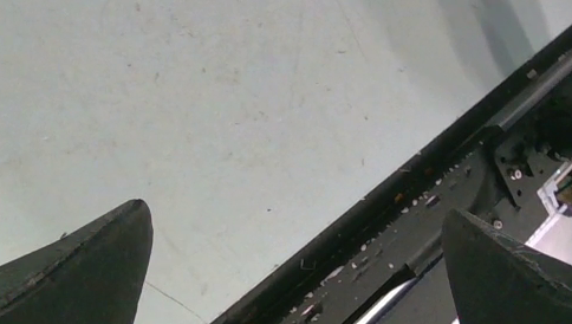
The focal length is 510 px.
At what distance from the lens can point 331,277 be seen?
1.373 ft

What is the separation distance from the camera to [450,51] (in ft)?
1.587

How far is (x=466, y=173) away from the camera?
48.5cm

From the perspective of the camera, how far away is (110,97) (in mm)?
350

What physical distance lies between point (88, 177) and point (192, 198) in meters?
0.072

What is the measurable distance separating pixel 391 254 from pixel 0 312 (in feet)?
1.301

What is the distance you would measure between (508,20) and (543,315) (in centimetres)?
50.3

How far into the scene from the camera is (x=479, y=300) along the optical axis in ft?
0.384

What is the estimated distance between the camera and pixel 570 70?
554mm

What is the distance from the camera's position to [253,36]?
396 millimetres

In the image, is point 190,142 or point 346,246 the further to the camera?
point 346,246

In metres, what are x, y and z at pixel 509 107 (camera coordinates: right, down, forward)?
(0.232, -0.057, 0.517)

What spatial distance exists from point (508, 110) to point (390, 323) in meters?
0.249

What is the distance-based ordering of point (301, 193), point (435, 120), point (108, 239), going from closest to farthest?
point (108, 239) → point (301, 193) → point (435, 120)

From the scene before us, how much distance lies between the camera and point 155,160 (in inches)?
14.25

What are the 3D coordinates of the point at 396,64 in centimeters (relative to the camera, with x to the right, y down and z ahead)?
(10.0, -8.8, 45.5)

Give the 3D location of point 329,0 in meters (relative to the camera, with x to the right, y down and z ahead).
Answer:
(0.037, -0.136, 0.427)

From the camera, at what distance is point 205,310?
374 mm

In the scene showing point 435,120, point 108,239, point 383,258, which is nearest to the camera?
point 108,239

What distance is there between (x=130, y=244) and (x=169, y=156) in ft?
0.775

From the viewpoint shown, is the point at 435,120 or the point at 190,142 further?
the point at 435,120

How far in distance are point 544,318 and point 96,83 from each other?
12.71 inches
